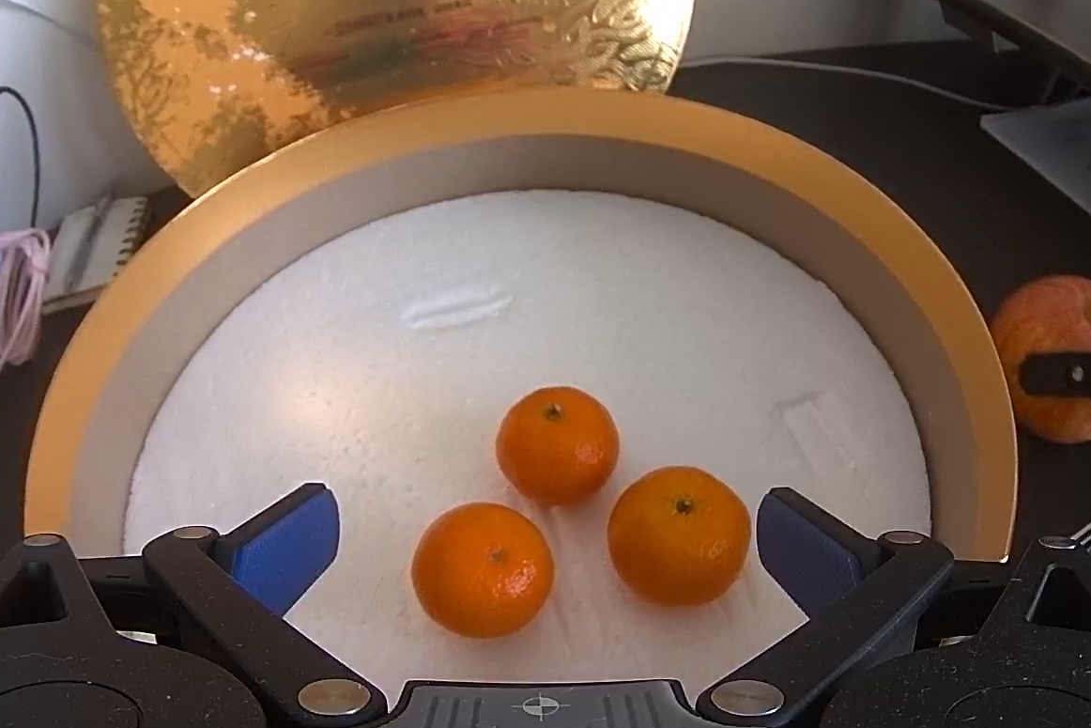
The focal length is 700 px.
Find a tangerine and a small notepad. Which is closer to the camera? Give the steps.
Tangerine: at (484, 566), depth ≈ 20.5 cm
Small notepad: at (98, 240), depth ≈ 41.8 cm
Compare the depths: 20.5 < 41.8
Closer: tangerine
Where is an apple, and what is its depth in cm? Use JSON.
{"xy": [1052, 313], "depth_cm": 25.5}
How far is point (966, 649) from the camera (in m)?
0.062
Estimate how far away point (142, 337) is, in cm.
28.7
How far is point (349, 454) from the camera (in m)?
0.282
